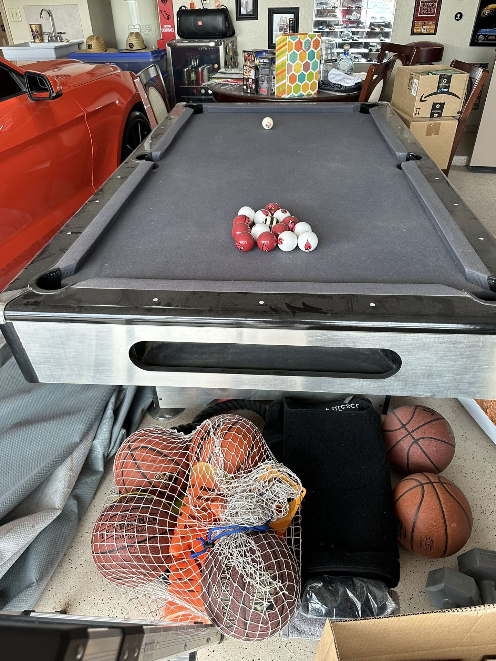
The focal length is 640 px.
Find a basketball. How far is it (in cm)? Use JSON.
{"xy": [252, 597], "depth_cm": 147.7}
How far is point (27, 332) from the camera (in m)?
1.587
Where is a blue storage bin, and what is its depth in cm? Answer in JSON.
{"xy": [127, 60], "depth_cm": 448.0}
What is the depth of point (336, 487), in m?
1.733
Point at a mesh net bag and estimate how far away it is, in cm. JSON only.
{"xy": [204, 527], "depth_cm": 157.5}
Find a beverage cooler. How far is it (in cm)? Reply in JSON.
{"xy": [198, 66], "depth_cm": 460.2}
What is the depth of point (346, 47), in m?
4.524
